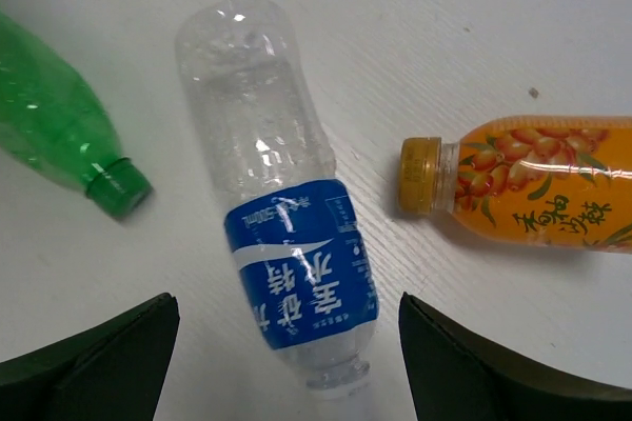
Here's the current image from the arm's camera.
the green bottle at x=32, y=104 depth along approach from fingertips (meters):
0.11
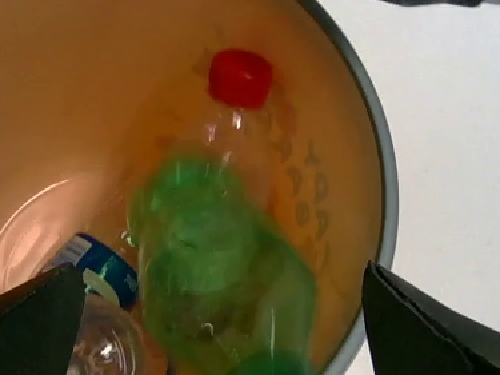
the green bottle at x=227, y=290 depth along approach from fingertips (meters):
0.02
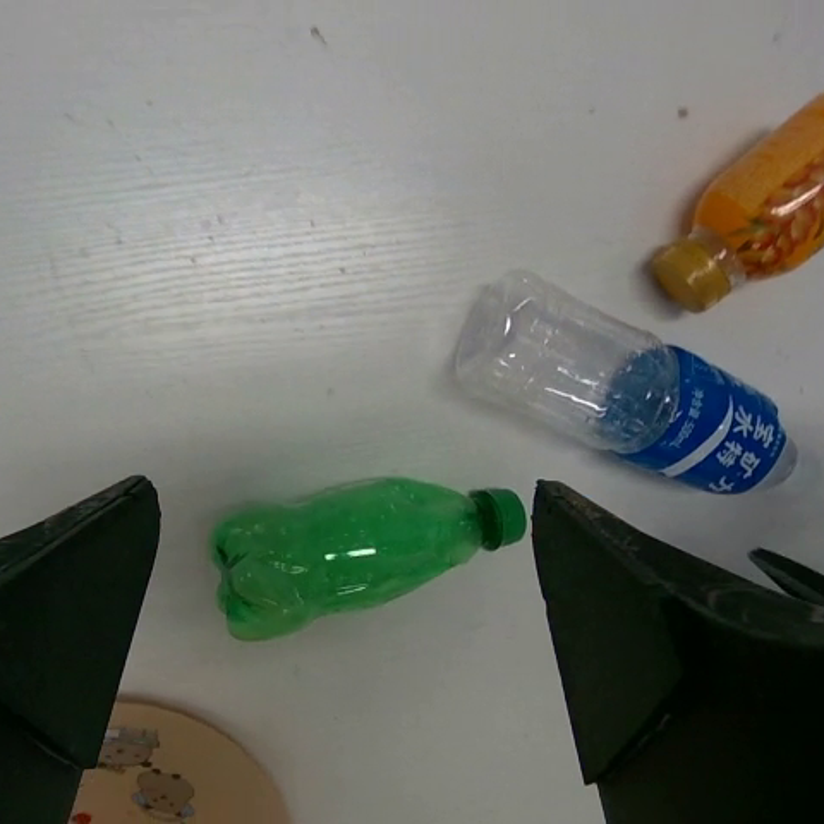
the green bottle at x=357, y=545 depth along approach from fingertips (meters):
0.07
